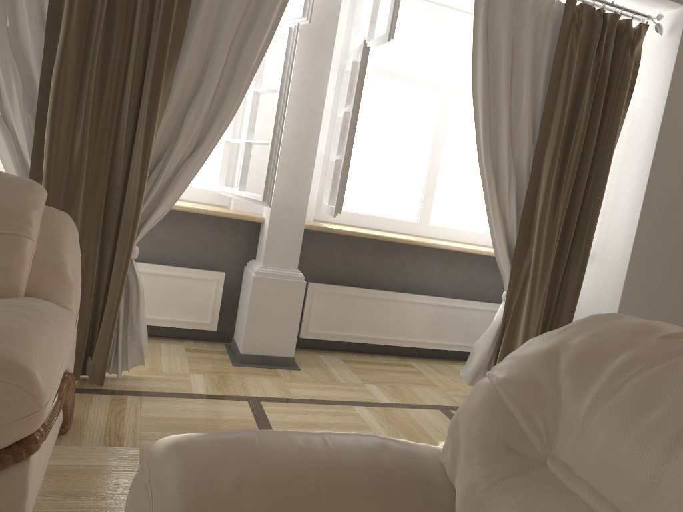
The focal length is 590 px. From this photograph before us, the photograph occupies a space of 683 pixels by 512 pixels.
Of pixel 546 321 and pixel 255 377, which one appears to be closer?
pixel 255 377

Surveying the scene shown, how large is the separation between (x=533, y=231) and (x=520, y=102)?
2.27ft

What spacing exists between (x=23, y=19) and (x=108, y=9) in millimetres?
333

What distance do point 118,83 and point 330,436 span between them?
196 centimetres

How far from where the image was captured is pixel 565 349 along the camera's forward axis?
1.05m

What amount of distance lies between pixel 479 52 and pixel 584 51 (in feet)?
1.97

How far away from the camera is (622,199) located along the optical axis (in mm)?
3422

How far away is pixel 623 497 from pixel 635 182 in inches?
115

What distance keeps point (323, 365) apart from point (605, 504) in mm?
2688

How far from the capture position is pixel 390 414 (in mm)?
2877

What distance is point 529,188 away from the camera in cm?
317

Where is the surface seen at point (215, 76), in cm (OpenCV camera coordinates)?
(-56, -80, 263)

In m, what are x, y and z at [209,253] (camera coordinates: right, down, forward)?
(-0.78, -0.02, 3.49)

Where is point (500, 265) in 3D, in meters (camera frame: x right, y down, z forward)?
(0.89, 0.05, 3.32)

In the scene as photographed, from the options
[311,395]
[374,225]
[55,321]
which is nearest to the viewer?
[55,321]

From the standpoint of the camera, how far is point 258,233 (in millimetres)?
3562

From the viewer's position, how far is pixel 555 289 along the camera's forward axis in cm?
336

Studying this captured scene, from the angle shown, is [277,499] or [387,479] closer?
[277,499]

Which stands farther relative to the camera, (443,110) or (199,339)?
(443,110)

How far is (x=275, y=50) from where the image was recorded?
11.2 feet

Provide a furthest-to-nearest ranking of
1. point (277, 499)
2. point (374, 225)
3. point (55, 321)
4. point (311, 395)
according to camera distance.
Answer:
1. point (374, 225)
2. point (311, 395)
3. point (55, 321)
4. point (277, 499)

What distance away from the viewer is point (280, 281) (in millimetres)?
3222

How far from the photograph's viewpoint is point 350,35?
143 inches
